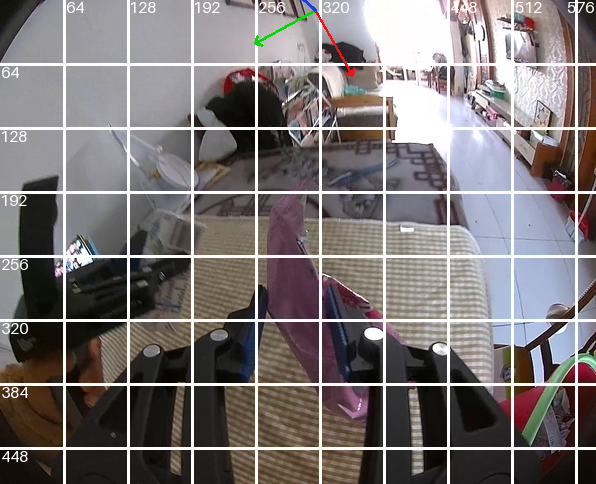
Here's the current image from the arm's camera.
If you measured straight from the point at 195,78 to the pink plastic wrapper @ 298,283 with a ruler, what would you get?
1.074 m

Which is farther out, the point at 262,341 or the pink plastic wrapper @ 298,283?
The point at 262,341

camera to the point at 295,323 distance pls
0.114 m

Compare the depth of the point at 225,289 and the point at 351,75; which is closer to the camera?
The point at 225,289

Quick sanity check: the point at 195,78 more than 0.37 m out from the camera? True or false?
True

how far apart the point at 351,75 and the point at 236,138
2.619 m

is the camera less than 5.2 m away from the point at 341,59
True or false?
True

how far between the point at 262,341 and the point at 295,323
0.215 m

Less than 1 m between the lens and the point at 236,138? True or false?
True

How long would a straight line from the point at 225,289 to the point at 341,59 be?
3.289 m

